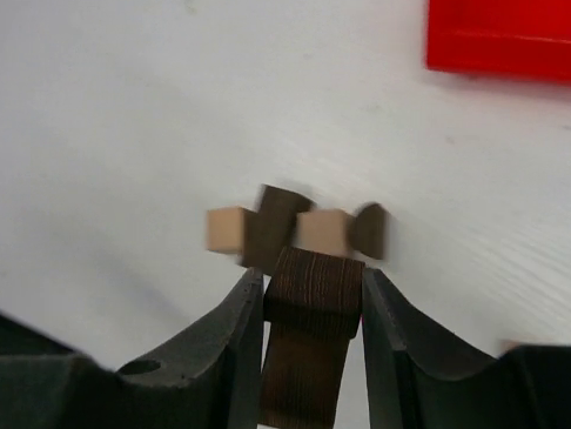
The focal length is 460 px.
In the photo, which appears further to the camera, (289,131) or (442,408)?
(289,131)

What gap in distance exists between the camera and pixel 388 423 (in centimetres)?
9.4

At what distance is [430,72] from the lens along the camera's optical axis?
0.321 metres

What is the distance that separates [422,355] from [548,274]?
23.9 cm

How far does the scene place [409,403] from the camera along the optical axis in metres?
0.071

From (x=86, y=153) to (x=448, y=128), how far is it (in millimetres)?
336

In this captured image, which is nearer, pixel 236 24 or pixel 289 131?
pixel 289 131

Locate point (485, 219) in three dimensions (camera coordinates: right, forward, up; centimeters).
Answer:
(13.0, 29.1, -0.3)

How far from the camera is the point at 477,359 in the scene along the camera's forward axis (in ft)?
0.240

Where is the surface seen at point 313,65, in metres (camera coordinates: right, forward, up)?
(0.022, 0.364, 0.118)

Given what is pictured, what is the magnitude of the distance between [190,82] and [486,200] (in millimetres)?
270

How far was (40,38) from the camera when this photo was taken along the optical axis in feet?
1.718

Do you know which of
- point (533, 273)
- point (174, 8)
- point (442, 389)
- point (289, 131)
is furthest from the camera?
point (174, 8)

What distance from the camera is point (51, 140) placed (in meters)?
0.482

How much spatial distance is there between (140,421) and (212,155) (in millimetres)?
348

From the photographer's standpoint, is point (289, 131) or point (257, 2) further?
point (257, 2)

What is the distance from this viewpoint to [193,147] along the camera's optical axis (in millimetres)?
400

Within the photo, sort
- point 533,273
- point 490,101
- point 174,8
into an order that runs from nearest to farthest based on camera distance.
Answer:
point 533,273
point 490,101
point 174,8

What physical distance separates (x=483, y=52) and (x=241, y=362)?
10.54 inches

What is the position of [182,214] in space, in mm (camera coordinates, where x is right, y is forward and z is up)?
(-85, 392, 0)

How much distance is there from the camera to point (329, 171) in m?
0.341

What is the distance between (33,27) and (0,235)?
0.771ft

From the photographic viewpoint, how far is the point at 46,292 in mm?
444
